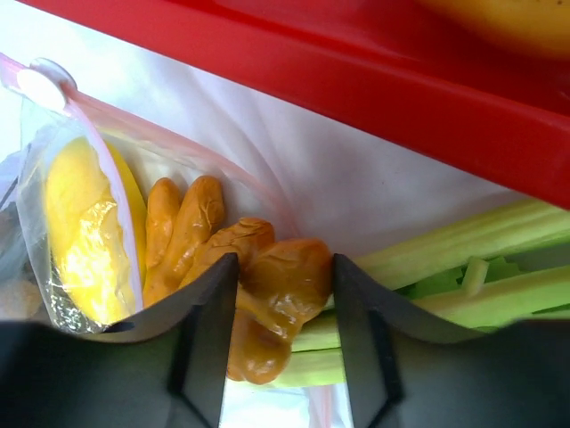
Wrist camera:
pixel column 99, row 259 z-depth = 17.7 cm
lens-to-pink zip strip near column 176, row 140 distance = 20.1 cm
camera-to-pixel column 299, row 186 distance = 17.0 cm
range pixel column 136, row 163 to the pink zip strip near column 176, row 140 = 3.7 cm
